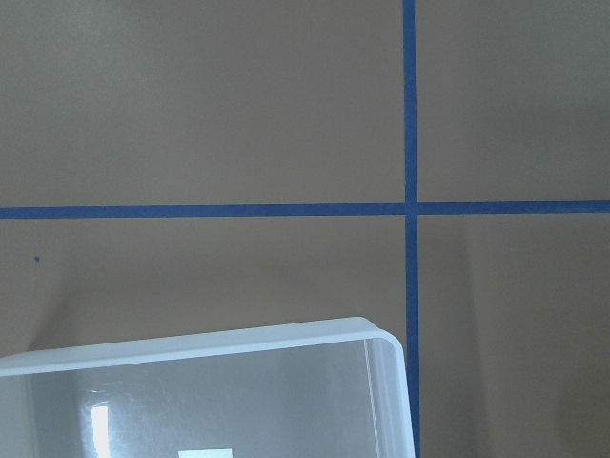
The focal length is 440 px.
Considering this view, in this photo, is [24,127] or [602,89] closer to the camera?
[602,89]

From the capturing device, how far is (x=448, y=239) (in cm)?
36.1

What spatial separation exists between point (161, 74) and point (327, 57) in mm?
141

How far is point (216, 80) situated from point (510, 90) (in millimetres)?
242

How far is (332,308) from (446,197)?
0.13m

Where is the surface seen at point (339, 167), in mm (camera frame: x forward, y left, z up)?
(367, -28, 53)

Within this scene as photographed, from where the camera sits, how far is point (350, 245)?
14.39 inches

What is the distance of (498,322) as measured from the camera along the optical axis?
359mm

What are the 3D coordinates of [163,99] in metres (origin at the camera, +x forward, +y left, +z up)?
(0.375, 0.120, 0.112)

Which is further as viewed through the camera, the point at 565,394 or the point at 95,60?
the point at 95,60

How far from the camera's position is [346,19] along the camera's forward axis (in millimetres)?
368

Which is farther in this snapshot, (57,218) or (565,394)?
(57,218)

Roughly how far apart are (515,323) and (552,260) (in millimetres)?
60

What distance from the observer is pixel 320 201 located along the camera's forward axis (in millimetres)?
367

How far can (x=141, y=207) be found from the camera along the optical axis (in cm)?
37.5

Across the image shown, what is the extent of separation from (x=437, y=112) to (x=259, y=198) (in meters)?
0.16

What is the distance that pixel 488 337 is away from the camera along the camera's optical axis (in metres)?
0.36

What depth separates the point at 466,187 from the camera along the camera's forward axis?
1.185 ft

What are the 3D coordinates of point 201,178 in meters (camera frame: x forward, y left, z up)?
(0.372, 0.087, 0.044)

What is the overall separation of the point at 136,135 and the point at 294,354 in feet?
0.74

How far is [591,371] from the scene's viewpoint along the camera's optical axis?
35.4cm
